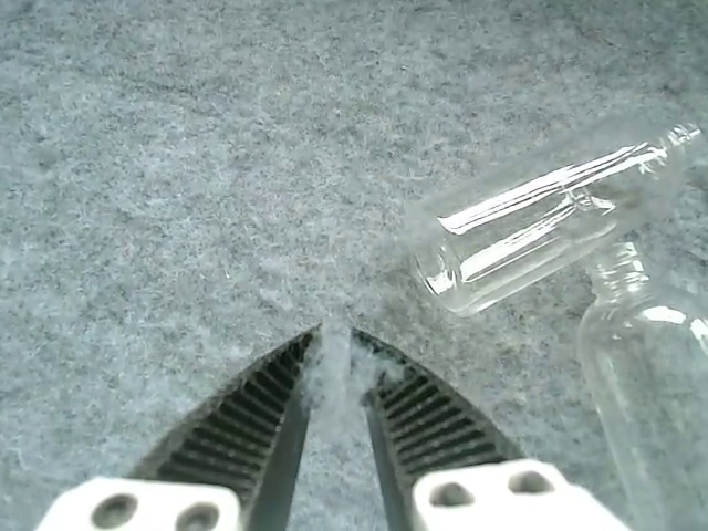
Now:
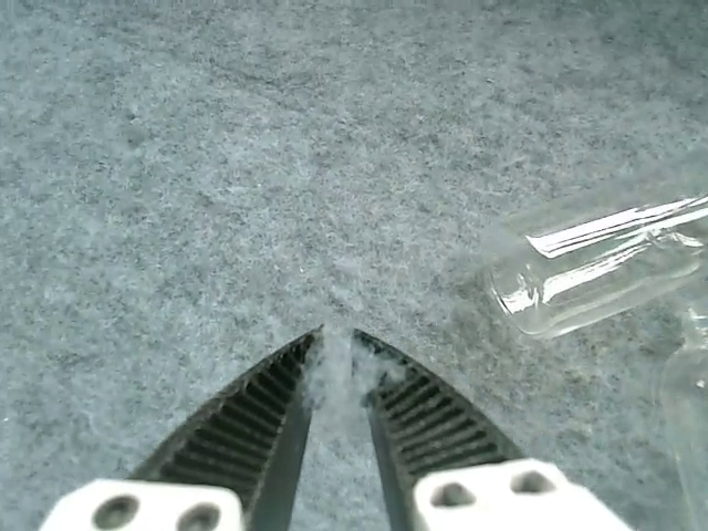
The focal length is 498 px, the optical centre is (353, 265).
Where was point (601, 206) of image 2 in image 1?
[519, 180]
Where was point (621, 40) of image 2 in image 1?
[529, 16]
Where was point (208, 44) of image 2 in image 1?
[117, 58]
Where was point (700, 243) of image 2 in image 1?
[613, 205]
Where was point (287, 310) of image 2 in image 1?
[215, 318]
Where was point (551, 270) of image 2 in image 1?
[476, 246]
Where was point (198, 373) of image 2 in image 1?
[129, 393]
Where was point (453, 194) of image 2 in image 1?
[375, 183]
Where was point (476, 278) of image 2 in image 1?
[402, 263]
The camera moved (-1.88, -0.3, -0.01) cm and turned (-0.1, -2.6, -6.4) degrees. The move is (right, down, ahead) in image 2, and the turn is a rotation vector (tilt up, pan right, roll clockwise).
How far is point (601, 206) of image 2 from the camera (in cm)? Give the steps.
In image 1: (519, 180)
Lens distortion: small
Corrected for the turn = (519, 180) rotated by (0.1, 2.6, 6.4) degrees = (553, 198)
Disparity in x = 553 - 601 = -48 px
Pixels from centre = 553 - 353 = 200 px
Depth = (focal length · move right - pixels from centre · move ahead) / disparity = (498 · (-1.88) - 200 · (-0.01)) / (-48) = (-936.24 - (-2)) / (-48) = -934.24 / (-48) = 19.5 cm
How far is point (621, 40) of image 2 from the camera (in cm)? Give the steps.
In image 1: (529, 16)
Lens distortion: small
Corrected for the turn = (529, 16) rotated by (0.1, 2.6, 6.4) degrees = (582, 33)
Disparity in x = 582 - 621 = -39 px
Pixels from centre = 582 - 353 = 229 px
Depth = (focal length · move right - pixels from centre · move ahead) / disparity = (498 · (-1.88) - 229 · (-0.01)) / (-39) = (-936.24 - (-2.29)) / (-39) = -933.95 / (-39) = 23.9 cm
